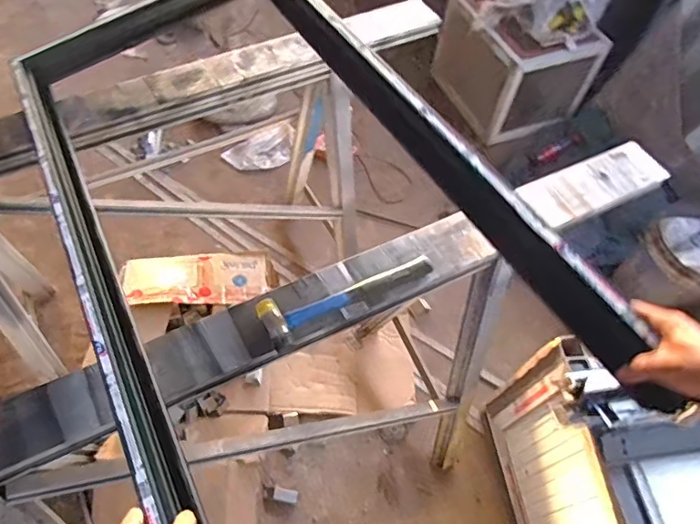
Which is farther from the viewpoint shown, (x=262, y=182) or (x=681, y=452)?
(x=262, y=182)

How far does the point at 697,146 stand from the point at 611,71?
373 millimetres

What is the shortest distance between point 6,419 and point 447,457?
3.793ft

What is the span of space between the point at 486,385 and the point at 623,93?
1.12 metres

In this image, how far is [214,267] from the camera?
4.949 feet

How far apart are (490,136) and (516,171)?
171 millimetres

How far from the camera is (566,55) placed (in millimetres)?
1945

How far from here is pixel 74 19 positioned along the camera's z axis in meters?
2.36

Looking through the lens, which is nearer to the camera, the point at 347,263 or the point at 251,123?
the point at 347,263

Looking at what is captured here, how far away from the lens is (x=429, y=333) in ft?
5.82

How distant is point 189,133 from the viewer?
6.880ft

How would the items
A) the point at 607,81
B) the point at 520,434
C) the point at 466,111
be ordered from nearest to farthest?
the point at 520,434 < the point at 607,81 < the point at 466,111

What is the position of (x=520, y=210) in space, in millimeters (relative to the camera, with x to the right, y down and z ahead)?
(218, -65, 729)

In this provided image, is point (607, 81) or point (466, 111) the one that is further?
point (466, 111)

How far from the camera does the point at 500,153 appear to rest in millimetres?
2192

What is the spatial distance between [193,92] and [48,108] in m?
0.29

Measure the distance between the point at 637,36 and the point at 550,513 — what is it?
152.7 cm

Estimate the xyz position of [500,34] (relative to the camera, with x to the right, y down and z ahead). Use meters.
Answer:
(0.509, -0.784, 1.980)

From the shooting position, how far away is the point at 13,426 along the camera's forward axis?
678 mm

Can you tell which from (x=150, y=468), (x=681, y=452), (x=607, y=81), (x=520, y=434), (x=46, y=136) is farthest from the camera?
(x=607, y=81)

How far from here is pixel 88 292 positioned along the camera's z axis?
71.7cm

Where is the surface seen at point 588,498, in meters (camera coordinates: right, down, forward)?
(0.489, 0.495, 1.137)

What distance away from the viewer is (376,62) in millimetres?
911
